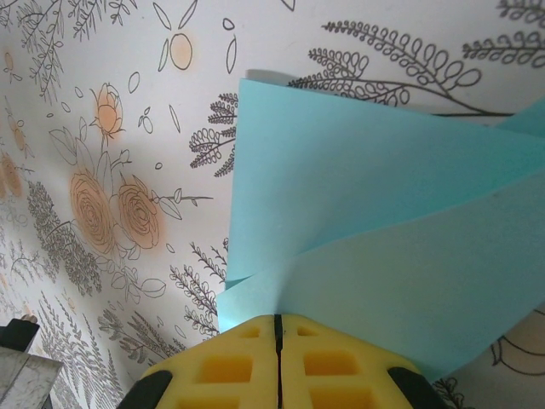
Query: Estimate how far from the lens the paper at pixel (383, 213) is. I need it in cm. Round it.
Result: 7 centimetres
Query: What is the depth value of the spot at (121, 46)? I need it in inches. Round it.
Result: 4 inches
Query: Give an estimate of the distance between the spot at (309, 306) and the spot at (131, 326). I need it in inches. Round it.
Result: 4 inches
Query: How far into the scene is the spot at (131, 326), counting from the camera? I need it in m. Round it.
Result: 0.16 metres
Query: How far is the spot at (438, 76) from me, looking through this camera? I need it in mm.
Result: 55 millimetres
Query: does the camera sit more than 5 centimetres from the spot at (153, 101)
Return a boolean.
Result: true
